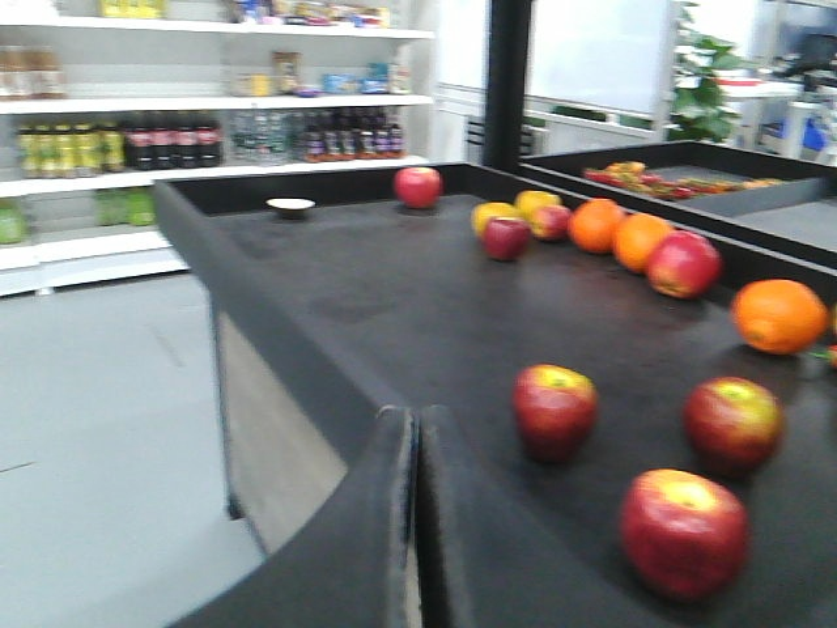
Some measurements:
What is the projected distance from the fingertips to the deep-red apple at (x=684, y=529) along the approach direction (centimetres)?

That'd be 23.7 centimetres.

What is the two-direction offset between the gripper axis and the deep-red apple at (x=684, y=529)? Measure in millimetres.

Go 176 millimetres right and 222 millimetres down.

